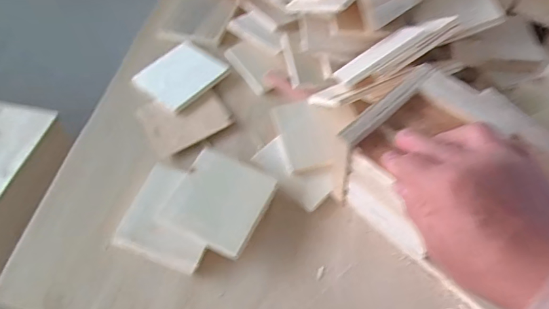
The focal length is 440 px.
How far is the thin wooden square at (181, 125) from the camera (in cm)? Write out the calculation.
Endpoints: (147, 136), (220, 99)
Real size ≈ 10.1 cm
Apparent size = √((220 - 147)² + (136 - 99)²) = 82 px
Depth = focal length · real size / apparent size = 440 · 10.1 / 82 = 54.2 cm
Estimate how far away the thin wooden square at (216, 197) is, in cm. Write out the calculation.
Endpoints: (181, 180), (260, 220)
Real size ≈ 9.2 cm
Apparent size = √((260 - 181)² + (220 - 180)²) = 89 px
Depth = focal length · real size / apparent size = 440 · 9.2 / 89 = 45.5 cm
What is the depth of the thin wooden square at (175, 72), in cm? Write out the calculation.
Endpoints: (132, 82), (230, 67)
Real size ≈ 13.2 cm
Apparent size = √((230 - 132)² + (82 - 67)²) = 99 px
Depth = focal length · real size / apparent size = 440 · 13.2 / 99 = 58.7 cm
